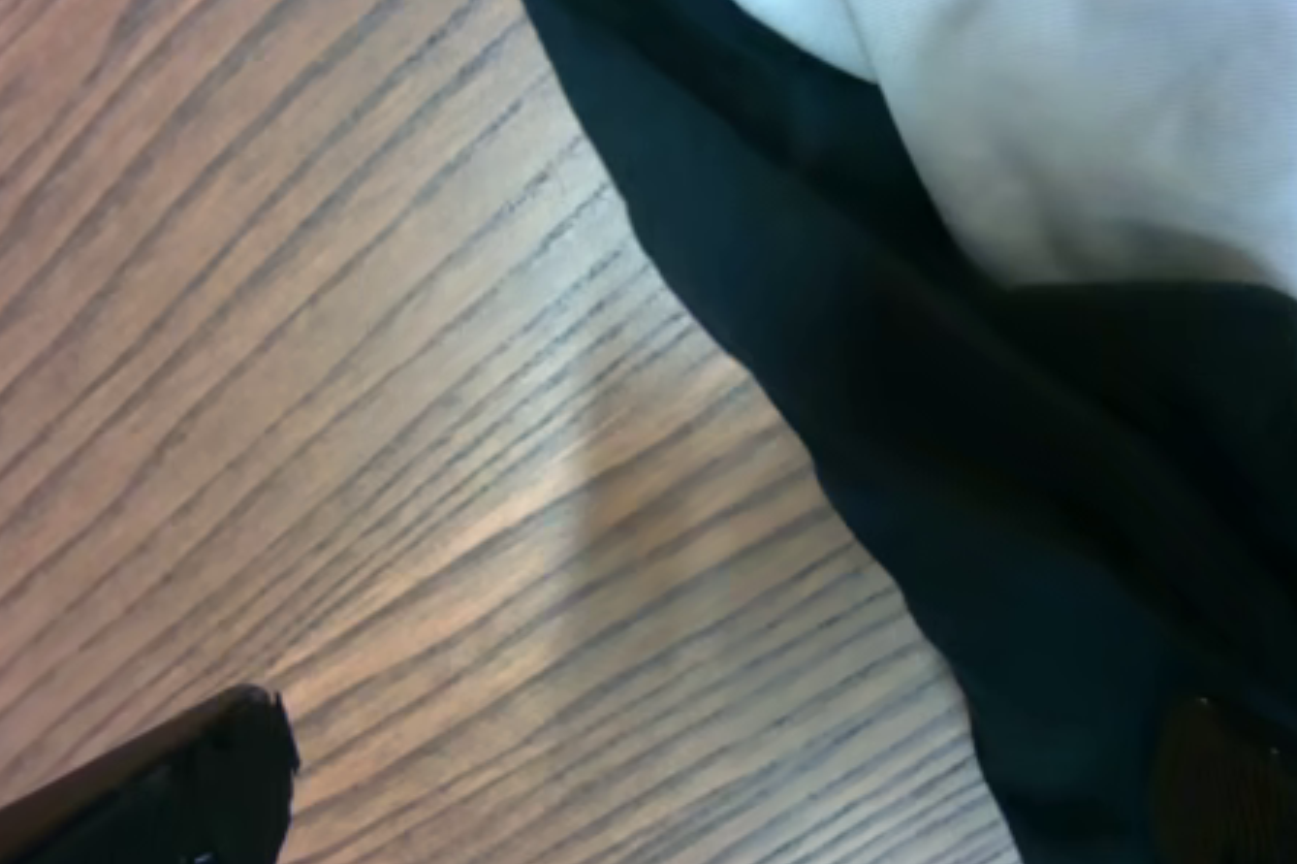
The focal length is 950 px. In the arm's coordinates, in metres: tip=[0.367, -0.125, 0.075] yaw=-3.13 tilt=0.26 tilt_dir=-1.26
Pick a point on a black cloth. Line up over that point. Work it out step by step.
Black cloth: pixel (1126, 586)
Going straight down, the gripper lands at: (758, 503)
Offset right in the image ≈ 0.049 m
Offset up in the image ≈ 0.006 m, ignoring height (the point only appears below the landing spot because of the viewpoint)
Image right, in the arm's axes = (cos(yaw), sin(yaw)) = (cos(-3.13), sin(-3.13)) = (-1.000, -0.012)
Image up, in the arm's axes = (-sin(yaw), cos(yaw)) = (0.012, -1.000)
Move = offset right · image right + offset up · image up = 0.049 · (-1.000, -0.012) + 0.006 · (0.012, -1.000) = (-0.049, -0.007) m
New position = tip + move = (0.367, -0.125) + (-0.049, -0.007) = (0.318, -0.132) m
Distance to move = √((-0.049)² + (-0.007)²) = 0.049 m
Lined up to begin with (within 0.02 m)? 0.049 ≥ 0.02, so no
